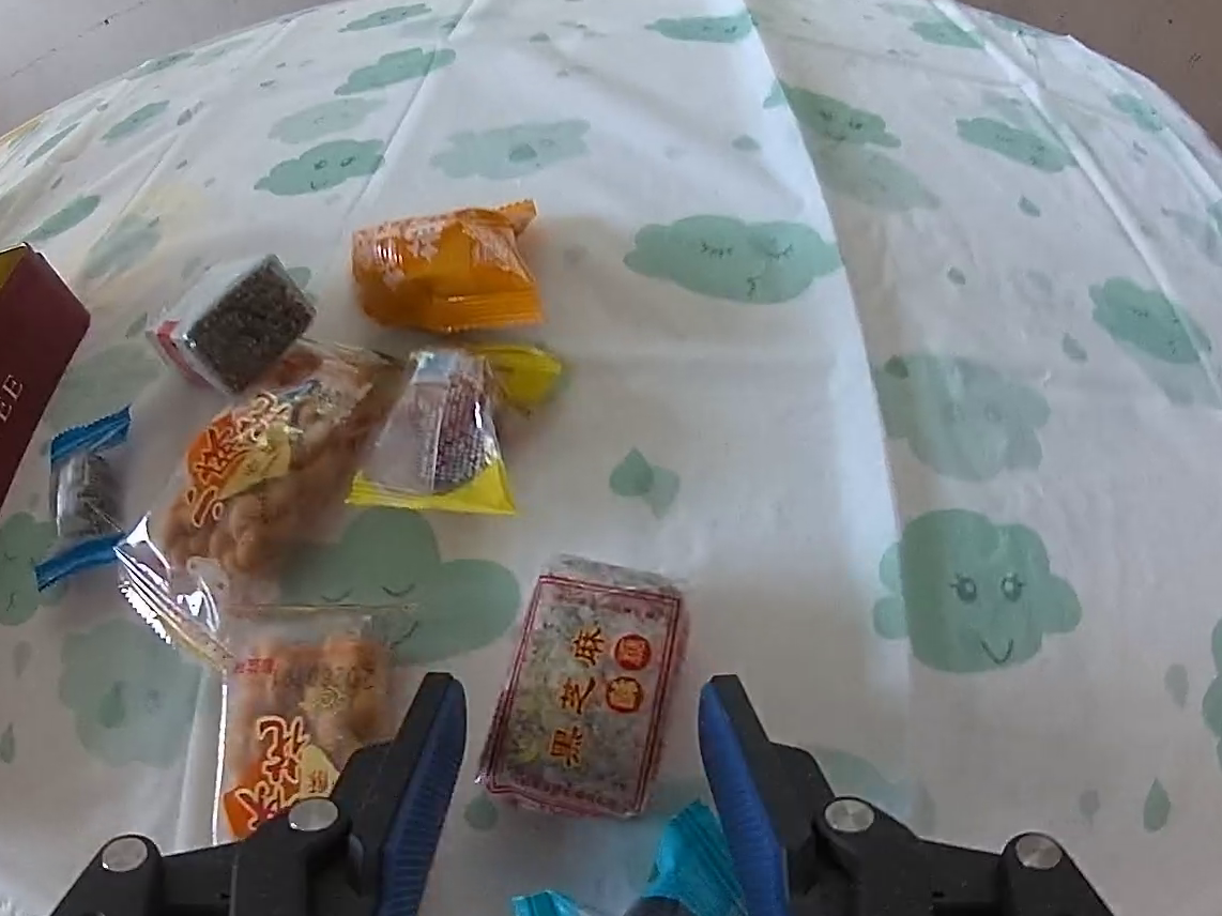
For someone standing across from the camera and looking straight back at it, is the orange pack at x=447, y=268 to the right or left of the blue-ended candy at x=83, y=498? left
Is the blue-ended candy at x=83, y=498's center x pixel coordinate greater than the speckled sesame pack at x=592, y=685's? no
